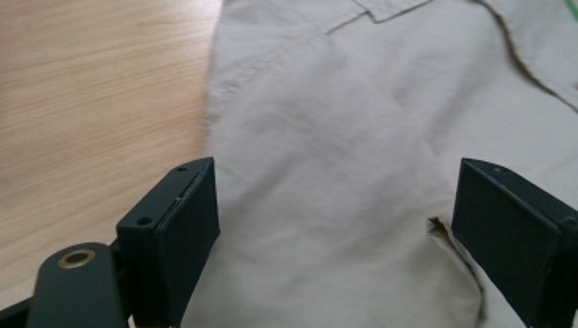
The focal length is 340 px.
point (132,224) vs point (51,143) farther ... Point (51,143)
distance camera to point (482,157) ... 139 mm
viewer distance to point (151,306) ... 69 mm
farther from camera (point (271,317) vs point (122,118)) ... Point (122,118)
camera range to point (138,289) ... 69 mm
